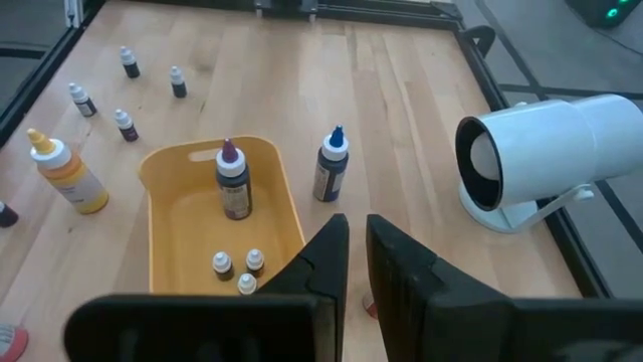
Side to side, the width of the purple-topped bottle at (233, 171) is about 32 mm.
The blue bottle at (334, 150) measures 32 mm across.
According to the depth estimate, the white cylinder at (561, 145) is 314 mm from the camera.
